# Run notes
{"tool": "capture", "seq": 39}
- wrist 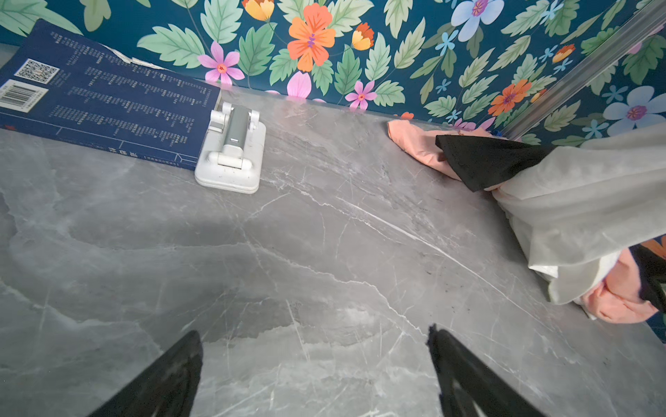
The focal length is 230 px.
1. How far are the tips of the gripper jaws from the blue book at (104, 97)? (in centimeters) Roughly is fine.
~32 cm.
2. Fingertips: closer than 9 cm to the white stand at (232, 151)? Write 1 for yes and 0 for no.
0
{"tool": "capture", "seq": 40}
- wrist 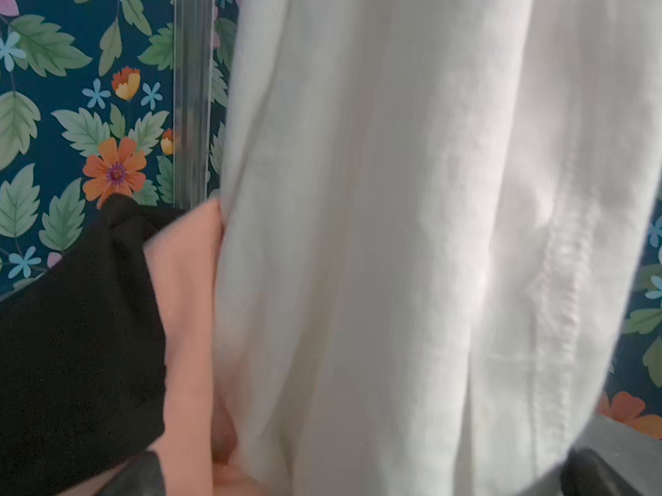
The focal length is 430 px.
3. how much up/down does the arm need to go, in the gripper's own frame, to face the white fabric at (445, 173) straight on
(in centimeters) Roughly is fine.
Up 6 cm.
